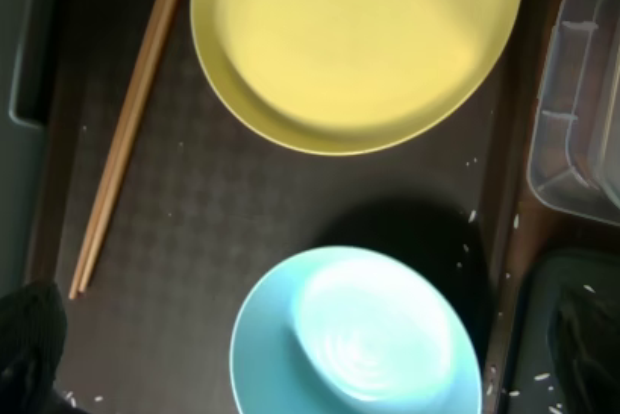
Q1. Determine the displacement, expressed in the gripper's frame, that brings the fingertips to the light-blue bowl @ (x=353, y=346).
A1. Right by 2.9 centimetres, then down by 14.2 centimetres, then forward by 12.9 centimetres.

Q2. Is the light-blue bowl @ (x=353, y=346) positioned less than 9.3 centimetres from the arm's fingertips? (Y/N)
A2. N.

